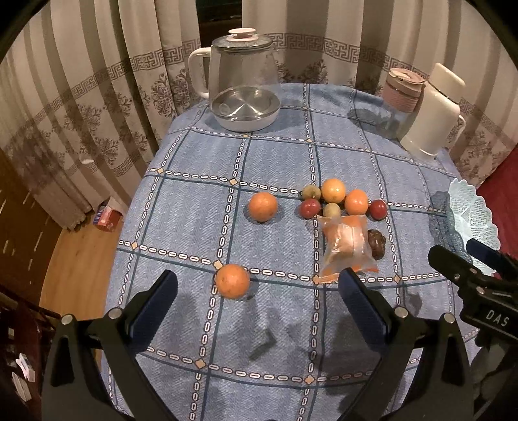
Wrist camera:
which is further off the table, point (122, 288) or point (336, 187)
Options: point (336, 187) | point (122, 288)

point (336, 187)

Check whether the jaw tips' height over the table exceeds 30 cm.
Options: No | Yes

No

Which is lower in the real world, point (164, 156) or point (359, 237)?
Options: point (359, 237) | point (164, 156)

point (164, 156)

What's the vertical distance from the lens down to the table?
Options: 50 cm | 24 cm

24 cm

